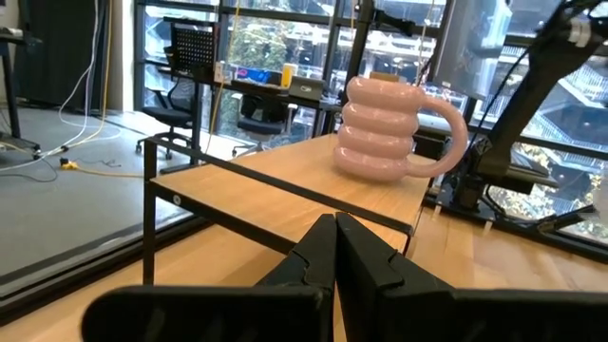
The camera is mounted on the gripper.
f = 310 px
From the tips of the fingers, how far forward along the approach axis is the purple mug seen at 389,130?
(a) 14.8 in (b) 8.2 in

b

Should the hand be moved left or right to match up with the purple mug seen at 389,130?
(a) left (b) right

b

